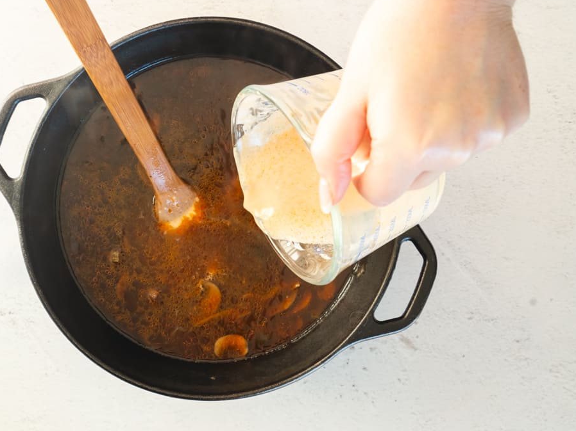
**Question:** In the real world, how wide is the cast iron skillet at pixel (57,269)? A rough figure will do.
**Answer:** Around 270mm

**Question:** i need the depth for the glass measuring cup
A rough figure will do.
**Answer:** Around 377mm

**Question:** From where this photo was taken, how far away is the cast iron skillet at pixel (57,269)? A rough figure will do.
**Answer:** Around 446mm

